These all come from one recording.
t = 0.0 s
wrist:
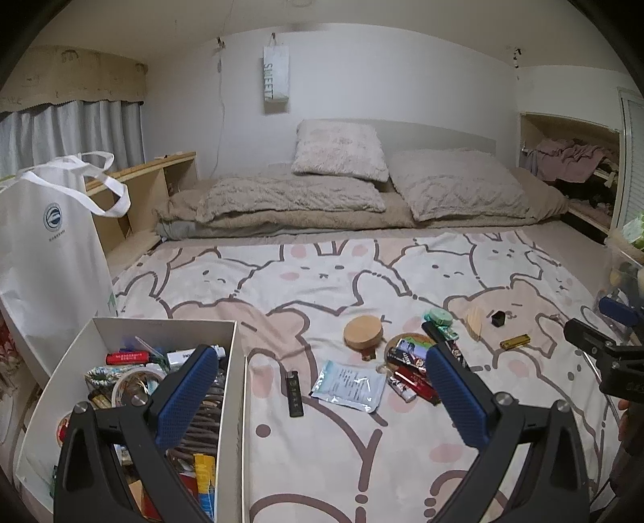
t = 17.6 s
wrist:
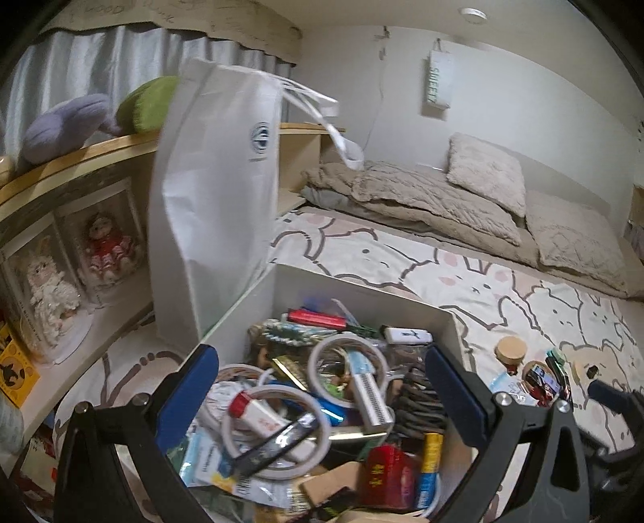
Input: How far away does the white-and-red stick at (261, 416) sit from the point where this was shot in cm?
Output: Around 17.6 cm
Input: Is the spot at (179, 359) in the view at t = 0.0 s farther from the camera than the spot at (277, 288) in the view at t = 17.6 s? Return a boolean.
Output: False
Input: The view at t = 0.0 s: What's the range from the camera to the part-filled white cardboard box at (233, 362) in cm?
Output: Around 25.2 cm
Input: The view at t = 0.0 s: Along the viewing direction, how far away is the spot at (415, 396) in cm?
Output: Around 29.7 cm
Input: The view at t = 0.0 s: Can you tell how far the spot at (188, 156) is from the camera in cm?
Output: Around 98.9 cm
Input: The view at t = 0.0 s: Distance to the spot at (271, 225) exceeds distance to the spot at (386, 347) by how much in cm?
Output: Around 42.1 cm
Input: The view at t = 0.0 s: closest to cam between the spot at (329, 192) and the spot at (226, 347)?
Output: The spot at (226, 347)
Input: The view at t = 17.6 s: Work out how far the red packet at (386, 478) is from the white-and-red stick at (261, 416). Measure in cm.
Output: Around 11.3 cm
